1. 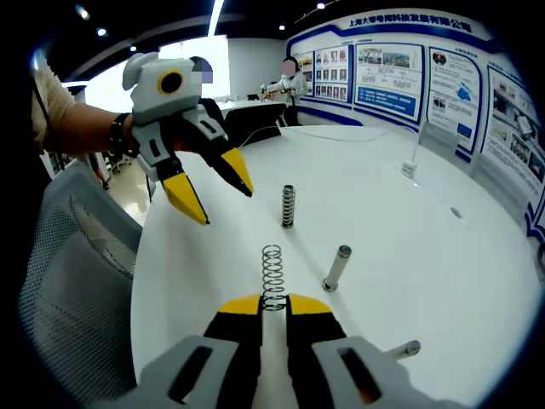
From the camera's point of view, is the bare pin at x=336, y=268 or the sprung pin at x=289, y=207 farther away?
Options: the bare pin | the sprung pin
the sprung pin
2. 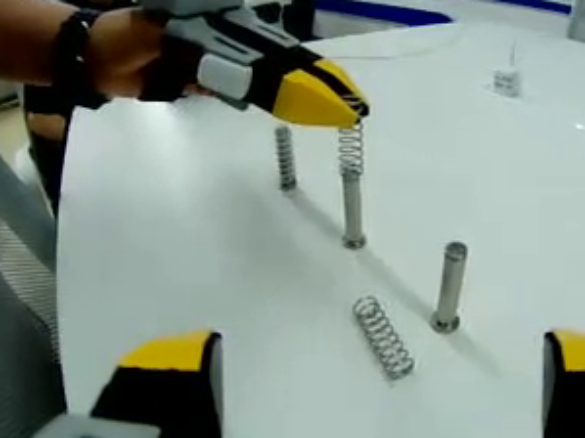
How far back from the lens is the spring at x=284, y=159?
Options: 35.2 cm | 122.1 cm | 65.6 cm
35.2 cm
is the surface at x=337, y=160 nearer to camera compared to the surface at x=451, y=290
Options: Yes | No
No
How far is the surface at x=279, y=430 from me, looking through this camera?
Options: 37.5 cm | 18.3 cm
18.3 cm
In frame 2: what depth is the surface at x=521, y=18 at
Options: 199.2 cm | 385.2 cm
199.2 cm
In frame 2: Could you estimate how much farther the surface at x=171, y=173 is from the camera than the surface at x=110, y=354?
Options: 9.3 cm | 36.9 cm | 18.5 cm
18.5 cm
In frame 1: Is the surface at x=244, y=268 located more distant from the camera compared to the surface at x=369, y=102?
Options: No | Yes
No
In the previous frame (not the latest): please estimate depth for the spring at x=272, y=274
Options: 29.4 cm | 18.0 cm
18.0 cm
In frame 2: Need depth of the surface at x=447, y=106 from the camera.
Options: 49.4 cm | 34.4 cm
49.4 cm
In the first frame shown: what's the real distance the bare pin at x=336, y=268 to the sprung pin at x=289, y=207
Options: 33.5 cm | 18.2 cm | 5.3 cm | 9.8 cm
9.8 cm
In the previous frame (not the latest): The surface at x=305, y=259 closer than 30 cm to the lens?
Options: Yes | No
Yes
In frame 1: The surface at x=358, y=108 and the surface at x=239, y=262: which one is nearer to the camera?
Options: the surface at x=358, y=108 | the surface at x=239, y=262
the surface at x=239, y=262
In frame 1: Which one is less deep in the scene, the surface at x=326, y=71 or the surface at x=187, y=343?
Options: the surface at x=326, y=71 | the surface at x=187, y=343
the surface at x=187, y=343
